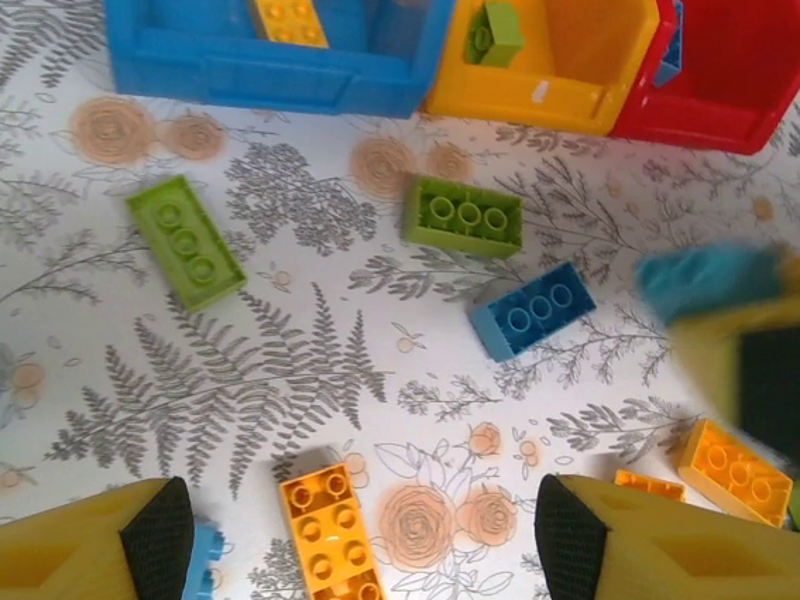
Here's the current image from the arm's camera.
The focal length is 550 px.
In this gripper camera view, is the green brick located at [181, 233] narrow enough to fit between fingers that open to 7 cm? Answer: yes
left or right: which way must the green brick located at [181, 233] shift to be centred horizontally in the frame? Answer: right
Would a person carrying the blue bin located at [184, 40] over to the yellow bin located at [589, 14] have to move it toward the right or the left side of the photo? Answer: right
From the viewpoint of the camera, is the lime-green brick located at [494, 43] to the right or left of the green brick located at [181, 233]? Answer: right
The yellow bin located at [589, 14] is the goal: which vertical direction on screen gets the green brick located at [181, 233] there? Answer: up
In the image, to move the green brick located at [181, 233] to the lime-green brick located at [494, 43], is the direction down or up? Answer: up
